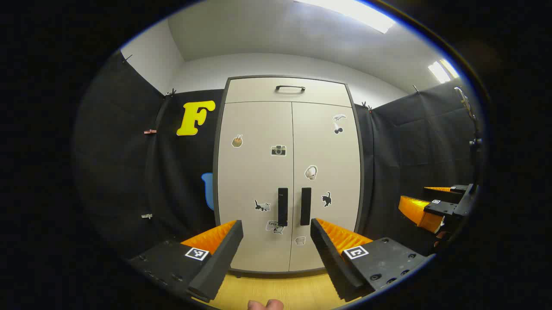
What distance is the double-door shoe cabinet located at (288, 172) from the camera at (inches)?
Seen from the camera, the double-door shoe cabinet located at (288, 172) lies at a depth of 17.3 inches.
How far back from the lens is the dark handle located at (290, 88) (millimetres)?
The distance from the camera to the dark handle located at (290, 88) is 497 millimetres.
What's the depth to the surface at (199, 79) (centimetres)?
From the viewpoint of this photo, the surface at (199, 79) is 124.0 centimetres away.
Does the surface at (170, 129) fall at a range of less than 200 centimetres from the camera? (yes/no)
yes
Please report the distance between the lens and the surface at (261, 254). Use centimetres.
The estimated depth of the surface at (261, 254) from the camera is 41.4 centimetres.
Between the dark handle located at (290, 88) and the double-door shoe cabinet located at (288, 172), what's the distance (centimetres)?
A string stretched from the dark handle located at (290, 88) to the double-door shoe cabinet located at (288, 172) would measure 38.0 centimetres.
